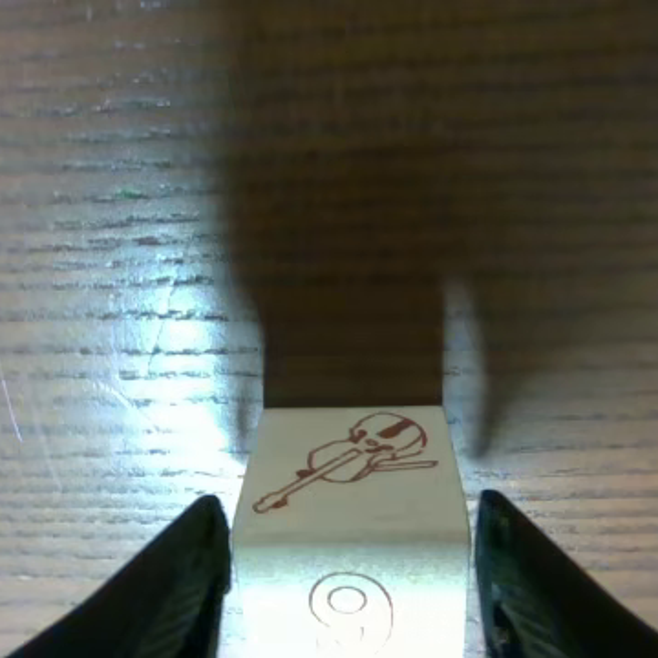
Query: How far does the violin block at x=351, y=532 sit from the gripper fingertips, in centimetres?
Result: Approximately 2 cm.
